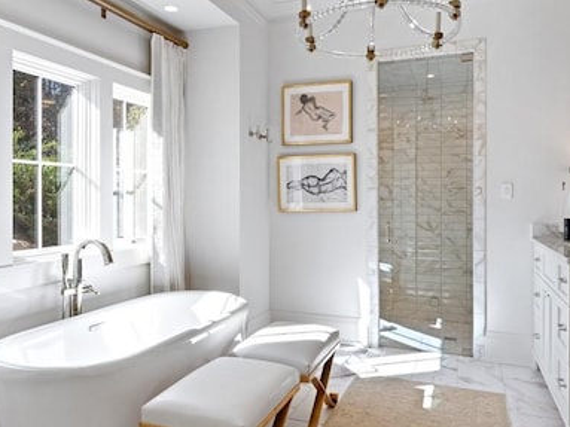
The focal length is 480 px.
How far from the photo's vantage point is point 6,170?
243 centimetres

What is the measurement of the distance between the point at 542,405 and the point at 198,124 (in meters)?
2.94

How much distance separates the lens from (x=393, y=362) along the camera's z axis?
11.8ft

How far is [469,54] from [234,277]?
244 centimetres

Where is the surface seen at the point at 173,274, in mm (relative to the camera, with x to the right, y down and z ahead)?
(-815, 441, 3505)

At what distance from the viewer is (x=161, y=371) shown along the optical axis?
217 centimetres

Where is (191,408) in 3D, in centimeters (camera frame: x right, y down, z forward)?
(-35, 72, 181)

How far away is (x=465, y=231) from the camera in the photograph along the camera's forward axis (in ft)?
12.2

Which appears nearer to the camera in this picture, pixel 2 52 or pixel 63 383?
pixel 63 383

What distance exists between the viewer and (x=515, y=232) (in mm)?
3555

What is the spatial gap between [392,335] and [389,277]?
1.53ft

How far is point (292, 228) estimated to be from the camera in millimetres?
4160

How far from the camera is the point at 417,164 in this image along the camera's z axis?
12.5 ft

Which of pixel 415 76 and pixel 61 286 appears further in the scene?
pixel 415 76

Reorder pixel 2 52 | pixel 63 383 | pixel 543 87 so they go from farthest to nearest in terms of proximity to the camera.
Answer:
pixel 543 87
pixel 2 52
pixel 63 383

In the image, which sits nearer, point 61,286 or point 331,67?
point 61,286

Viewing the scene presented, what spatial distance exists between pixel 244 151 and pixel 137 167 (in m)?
0.81

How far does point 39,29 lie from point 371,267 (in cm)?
285

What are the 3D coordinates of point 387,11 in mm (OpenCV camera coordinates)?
(800, -1587, 3762)

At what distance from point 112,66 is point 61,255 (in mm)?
1259

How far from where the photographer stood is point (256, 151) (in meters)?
3.94

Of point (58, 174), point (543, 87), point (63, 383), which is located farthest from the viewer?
point (543, 87)

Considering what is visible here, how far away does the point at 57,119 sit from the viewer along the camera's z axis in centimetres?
290
